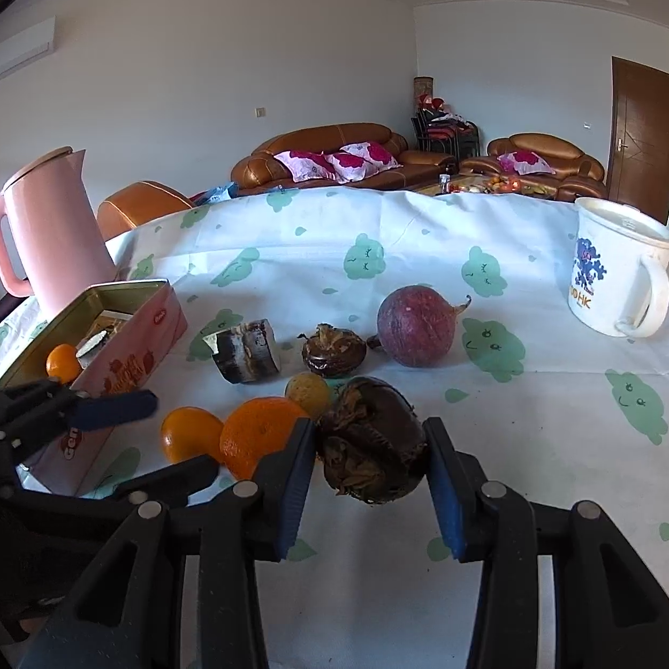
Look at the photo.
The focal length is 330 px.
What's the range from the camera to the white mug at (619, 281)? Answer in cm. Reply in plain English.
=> It's roughly 19.1 cm from the lens.
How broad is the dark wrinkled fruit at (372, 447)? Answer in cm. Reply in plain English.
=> roughly 3.6 cm
